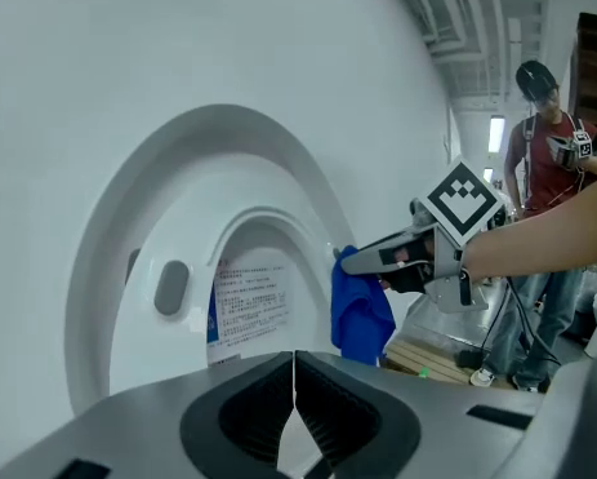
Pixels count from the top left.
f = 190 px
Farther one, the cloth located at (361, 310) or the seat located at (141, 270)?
cloth

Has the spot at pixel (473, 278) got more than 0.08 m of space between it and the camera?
Yes

